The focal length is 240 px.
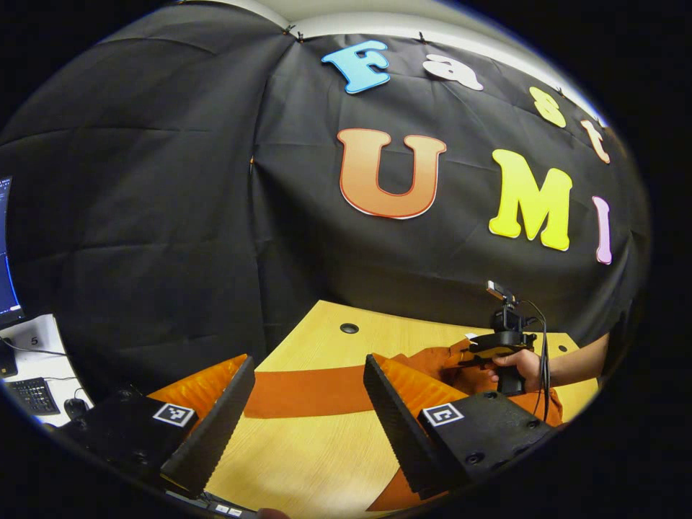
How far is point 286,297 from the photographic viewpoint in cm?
77.4

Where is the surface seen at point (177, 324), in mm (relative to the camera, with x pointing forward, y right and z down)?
(530, -498, 224)

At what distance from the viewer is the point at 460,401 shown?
0.234ft

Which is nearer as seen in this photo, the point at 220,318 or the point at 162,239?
the point at 162,239

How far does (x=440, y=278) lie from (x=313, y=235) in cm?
39.9

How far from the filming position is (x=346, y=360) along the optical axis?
18.09 inches

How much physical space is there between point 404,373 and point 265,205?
2.222 feet

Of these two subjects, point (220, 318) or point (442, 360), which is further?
point (220, 318)

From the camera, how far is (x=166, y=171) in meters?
0.447

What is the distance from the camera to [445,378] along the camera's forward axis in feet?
1.315

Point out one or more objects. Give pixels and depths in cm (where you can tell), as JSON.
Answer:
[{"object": "outstretched sleeve", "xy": [305, 393], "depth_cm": 34.1}, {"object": "dark keyboard", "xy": [33, 395]}]

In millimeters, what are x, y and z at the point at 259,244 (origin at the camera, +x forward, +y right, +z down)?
(693, -274, -55)

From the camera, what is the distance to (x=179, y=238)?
1.697 ft

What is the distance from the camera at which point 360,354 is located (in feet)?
1.604

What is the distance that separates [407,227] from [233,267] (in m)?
0.527

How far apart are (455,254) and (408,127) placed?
0.434 m

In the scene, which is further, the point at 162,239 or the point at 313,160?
the point at 313,160

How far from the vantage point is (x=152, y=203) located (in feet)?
1.442
